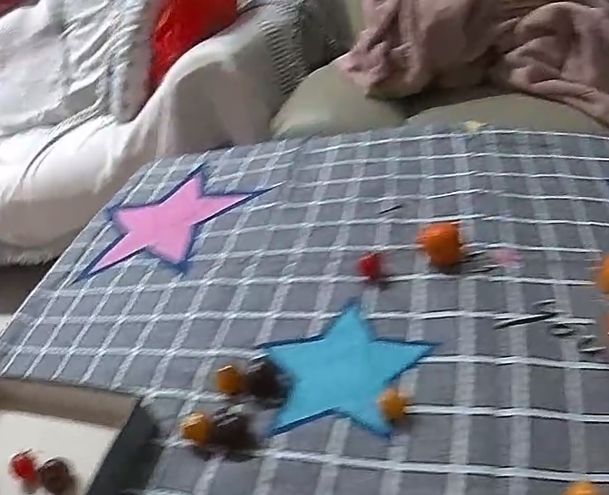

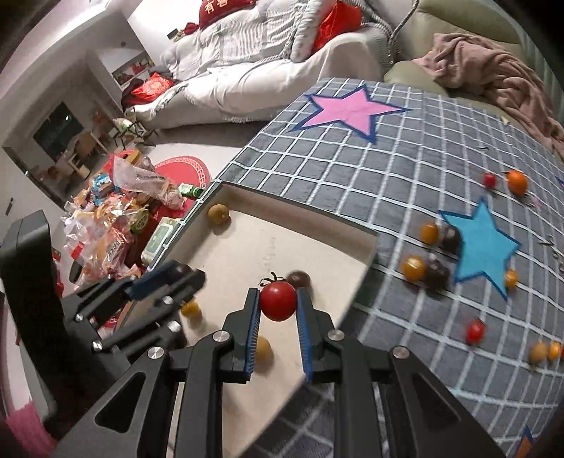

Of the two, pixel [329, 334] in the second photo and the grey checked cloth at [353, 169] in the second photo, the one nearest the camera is pixel [329, 334] in the second photo.
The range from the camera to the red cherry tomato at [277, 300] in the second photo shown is 10.6 centimeters.
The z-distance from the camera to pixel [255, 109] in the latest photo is 107.5 centimeters.
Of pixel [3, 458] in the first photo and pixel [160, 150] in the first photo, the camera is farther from pixel [160, 150] in the first photo.
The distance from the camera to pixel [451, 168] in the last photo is 21.8 centimeters.
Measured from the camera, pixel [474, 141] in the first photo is 58.3 centimeters away.
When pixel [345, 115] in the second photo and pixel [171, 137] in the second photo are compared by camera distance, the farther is pixel [171, 137] in the second photo.
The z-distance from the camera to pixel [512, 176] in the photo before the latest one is 51.7 centimeters.
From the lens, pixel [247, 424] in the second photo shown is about 15.0 centimeters away.
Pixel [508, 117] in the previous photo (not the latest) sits 80.1 centimeters from the camera.
